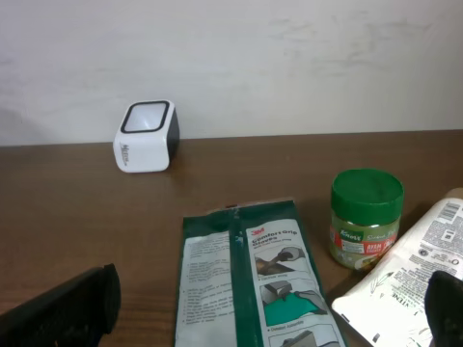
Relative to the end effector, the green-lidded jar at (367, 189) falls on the right.
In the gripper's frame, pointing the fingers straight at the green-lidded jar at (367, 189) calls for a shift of 0.09 m to the right and 0.06 m down.
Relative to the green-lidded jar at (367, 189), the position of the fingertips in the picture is lower.
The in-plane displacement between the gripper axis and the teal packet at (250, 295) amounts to 0.01 m to the left and 0.14 m down.
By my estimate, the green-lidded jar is 0.29 m from the camera.
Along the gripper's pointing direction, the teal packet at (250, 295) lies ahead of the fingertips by 0.13 m.
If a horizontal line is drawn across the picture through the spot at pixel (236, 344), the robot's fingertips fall above it.
